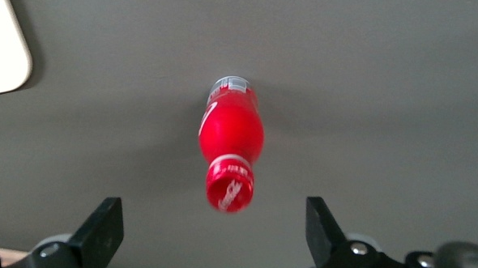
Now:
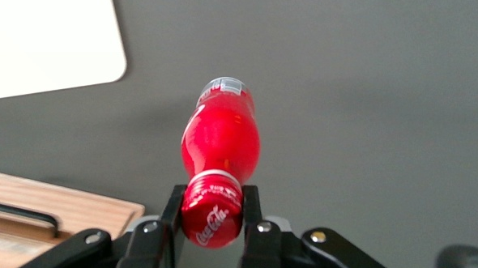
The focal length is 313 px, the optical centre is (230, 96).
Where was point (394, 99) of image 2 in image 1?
[455, 88]
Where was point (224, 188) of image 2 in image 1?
moved
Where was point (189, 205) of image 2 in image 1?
moved
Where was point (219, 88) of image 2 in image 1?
moved
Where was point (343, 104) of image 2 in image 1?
[373, 101]
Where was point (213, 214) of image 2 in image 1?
moved
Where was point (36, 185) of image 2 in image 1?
out of view
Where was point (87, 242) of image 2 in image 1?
on the gripper
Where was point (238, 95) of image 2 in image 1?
moved
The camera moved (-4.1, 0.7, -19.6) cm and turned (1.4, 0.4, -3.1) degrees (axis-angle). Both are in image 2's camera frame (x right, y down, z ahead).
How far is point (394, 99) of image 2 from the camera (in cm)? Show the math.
Same point in image 1: (455, 88)
Lens distortion: small
Corrected for the turn = (455, 88) rotated by (-1.4, -0.4, 3.1) degrees = (452, 108)
Parallax in x = 452 − 394 = 58 px
Pixels from centre = 452 − 230 = 222 px
Depth = (focal length × move right − pixels from centre × move ahead) / parallax = (313 × (-4.1) − 222 × (-19.6)) / 58 = (-1283.3 − (-4351.2)) / 58 = 3067.9 / 58 = 52.9 cm
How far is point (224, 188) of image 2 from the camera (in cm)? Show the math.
Same point in image 1: it moved, so can't triangulate
Depth by eye ≈ 13.0 cm
